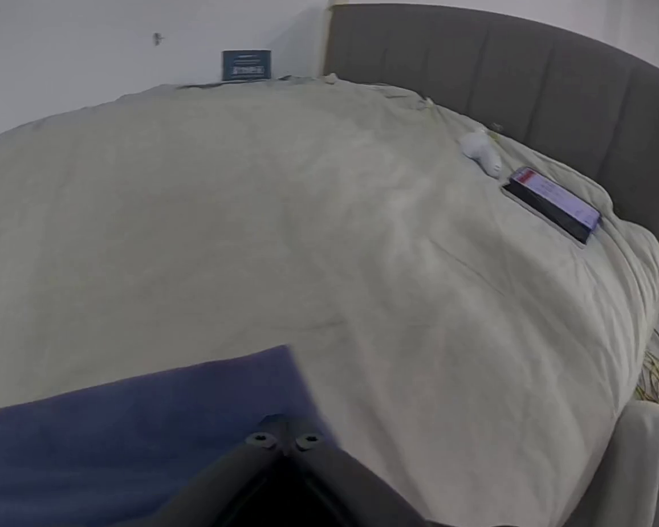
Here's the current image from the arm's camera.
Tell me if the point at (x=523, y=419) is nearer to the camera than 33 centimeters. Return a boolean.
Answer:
True
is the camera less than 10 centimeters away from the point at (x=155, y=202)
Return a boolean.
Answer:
False
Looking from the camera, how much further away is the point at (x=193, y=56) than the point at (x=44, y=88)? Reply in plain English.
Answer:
The point at (x=193, y=56) sits deeper in the scene than the point at (x=44, y=88), by 24.9 centimeters.
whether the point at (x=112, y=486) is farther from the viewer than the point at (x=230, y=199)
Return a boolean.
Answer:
False
